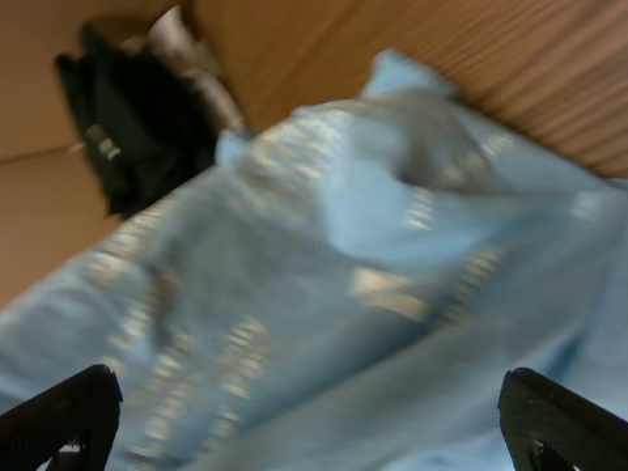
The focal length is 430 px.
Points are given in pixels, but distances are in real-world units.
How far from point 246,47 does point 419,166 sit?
0.28 m

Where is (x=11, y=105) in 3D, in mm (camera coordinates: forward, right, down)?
(573, -417, -179)

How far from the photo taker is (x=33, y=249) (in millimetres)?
771

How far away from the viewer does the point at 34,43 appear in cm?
47.1

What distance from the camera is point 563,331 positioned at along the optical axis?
21.1cm

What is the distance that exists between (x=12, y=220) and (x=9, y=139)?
0.17 meters

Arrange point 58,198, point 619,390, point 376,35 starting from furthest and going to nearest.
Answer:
point 58,198 → point 376,35 → point 619,390

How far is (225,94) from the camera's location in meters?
0.47

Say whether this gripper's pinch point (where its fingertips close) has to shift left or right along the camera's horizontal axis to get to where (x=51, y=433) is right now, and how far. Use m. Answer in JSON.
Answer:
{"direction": "left", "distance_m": 0.043}

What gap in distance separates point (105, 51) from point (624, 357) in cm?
48.0

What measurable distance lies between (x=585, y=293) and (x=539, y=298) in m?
0.02

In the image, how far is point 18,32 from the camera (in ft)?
1.46

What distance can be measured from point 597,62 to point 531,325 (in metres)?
0.13

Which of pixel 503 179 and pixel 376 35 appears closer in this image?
pixel 503 179

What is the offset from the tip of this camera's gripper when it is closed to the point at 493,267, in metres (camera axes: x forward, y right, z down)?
(0.135, 0.098, -0.017)

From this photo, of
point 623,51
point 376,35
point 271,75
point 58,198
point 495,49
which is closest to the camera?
point 623,51

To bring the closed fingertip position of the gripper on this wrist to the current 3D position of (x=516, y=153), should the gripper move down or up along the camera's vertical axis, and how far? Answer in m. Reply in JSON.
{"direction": "up", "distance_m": 0.079}

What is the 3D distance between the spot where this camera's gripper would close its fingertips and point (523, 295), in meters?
0.17

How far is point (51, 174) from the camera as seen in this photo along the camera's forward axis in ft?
2.64

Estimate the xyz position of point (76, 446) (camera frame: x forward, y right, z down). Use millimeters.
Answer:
(79, -45, 40)

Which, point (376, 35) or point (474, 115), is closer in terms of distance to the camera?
point (474, 115)

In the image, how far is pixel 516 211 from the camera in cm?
22.4

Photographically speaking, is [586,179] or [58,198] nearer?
[586,179]

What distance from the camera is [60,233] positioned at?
2.620 ft

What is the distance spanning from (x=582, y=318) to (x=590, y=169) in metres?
0.07

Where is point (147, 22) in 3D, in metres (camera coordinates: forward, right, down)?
(0.501, -0.199, -0.254)

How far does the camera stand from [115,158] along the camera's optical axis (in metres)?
0.44
